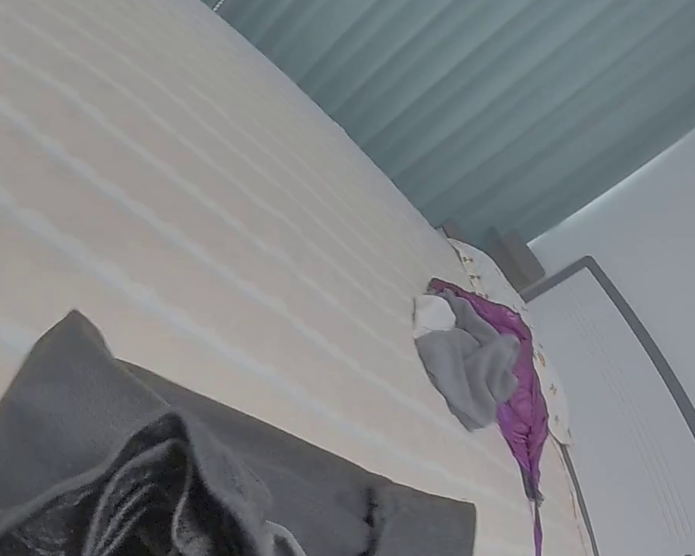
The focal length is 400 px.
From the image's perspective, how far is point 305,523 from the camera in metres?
0.222

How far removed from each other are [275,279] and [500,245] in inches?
69.04

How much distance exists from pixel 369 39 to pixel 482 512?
1.489 m

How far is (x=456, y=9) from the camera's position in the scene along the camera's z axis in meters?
1.363

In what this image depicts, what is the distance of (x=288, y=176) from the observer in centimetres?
59.4

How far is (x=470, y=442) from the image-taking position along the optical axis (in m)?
0.582

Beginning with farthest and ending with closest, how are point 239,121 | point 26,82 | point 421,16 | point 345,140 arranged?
point 421,16
point 345,140
point 239,121
point 26,82

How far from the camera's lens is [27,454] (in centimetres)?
11.2

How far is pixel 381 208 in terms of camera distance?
99.5 centimetres

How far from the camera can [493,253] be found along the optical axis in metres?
1.935

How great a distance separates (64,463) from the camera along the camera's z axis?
0.381ft

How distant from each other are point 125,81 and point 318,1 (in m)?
1.202

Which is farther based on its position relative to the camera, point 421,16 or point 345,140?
point 421,16

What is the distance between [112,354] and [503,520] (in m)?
0.593

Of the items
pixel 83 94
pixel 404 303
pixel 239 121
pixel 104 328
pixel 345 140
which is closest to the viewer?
pixel 104 328

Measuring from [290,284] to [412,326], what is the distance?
299 mm

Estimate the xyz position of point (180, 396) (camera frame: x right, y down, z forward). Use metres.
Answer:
(-0.095, 0.068, 0.212)

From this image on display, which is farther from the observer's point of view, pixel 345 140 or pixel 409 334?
pixel 345 140

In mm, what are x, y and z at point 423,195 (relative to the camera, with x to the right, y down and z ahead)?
(342, -366, 1829)

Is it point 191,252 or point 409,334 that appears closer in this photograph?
point 191,252

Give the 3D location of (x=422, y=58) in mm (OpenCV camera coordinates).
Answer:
(311, -822, 1467)

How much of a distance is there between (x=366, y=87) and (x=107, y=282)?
1.503 metres

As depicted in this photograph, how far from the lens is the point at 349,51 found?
1420 millimetres
